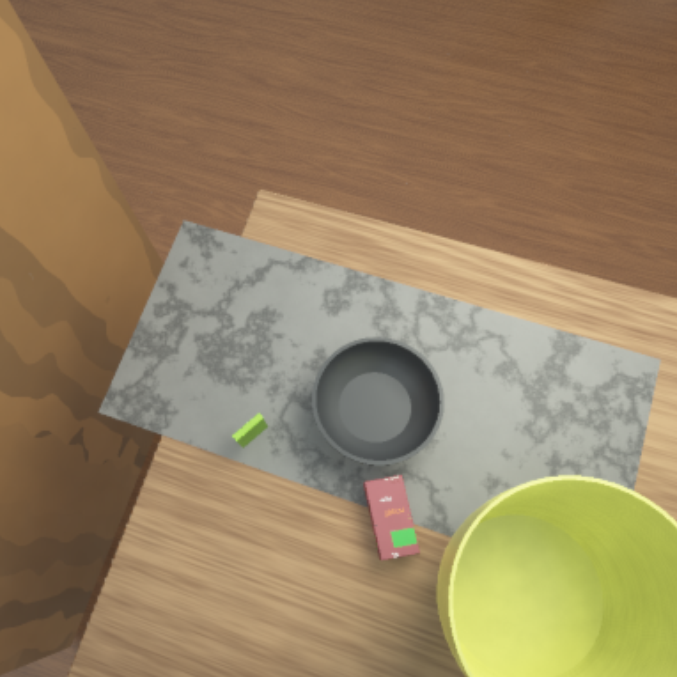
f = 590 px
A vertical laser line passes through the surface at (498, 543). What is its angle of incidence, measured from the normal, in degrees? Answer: 0
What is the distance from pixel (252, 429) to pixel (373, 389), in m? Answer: 0.159
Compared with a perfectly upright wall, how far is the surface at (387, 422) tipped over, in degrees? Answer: 90
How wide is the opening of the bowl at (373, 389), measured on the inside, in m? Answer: 0.143
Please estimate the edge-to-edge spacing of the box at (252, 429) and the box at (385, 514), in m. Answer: 0.134
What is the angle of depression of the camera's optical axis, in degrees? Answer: 70
